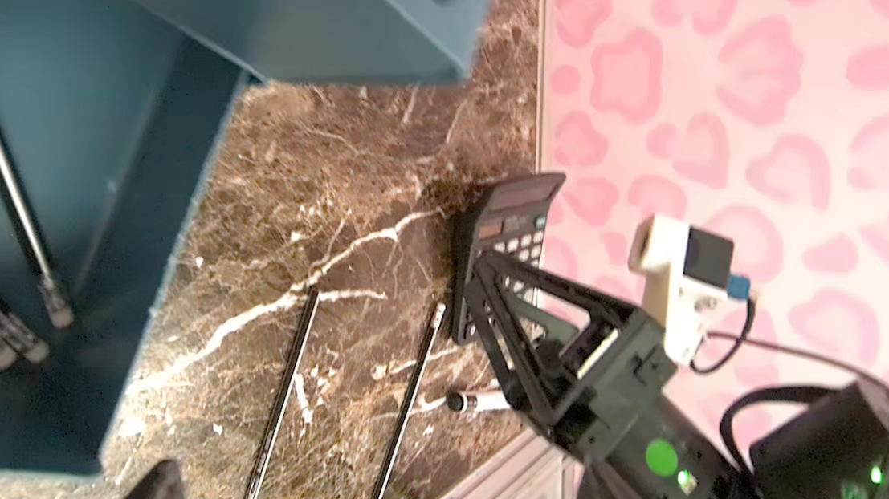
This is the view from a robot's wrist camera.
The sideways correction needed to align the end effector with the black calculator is 4.2 inches to the right.
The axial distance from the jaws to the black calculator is 13.5 inches.
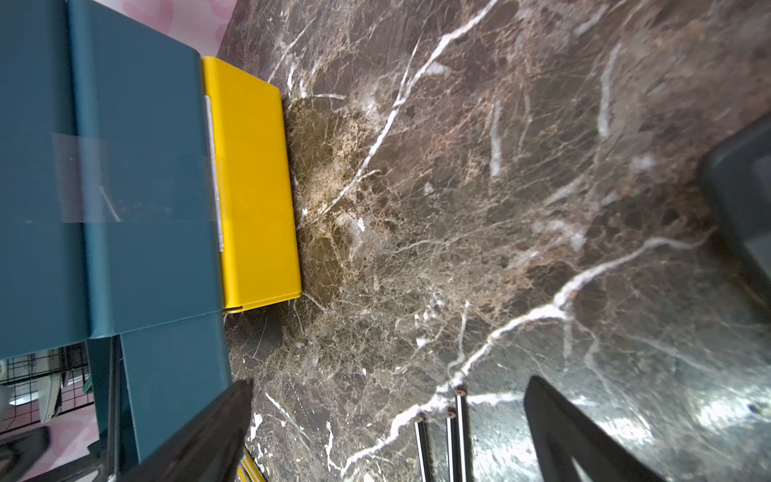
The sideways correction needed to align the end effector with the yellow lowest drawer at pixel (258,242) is 4.4 inches to the left.
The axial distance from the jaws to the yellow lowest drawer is 5.9 inches.
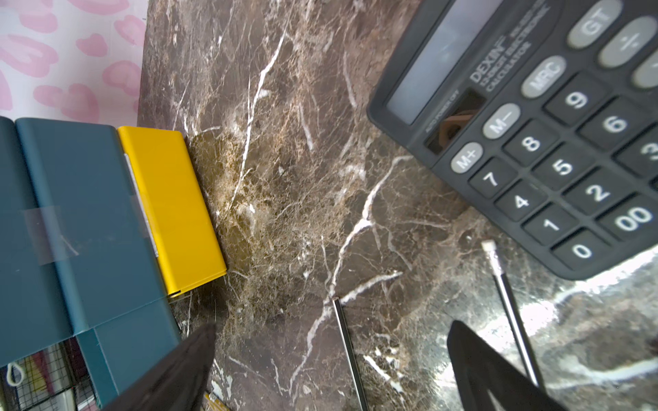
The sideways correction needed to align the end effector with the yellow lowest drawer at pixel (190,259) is 6.5 inches to the left.
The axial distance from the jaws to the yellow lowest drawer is 6.2 inches.
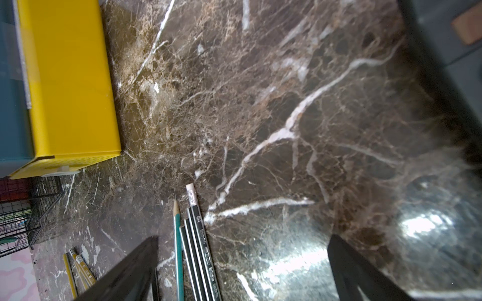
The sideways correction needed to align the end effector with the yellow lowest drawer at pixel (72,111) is 7.1 inches to the left.
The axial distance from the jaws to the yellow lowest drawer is 4.5 inches.
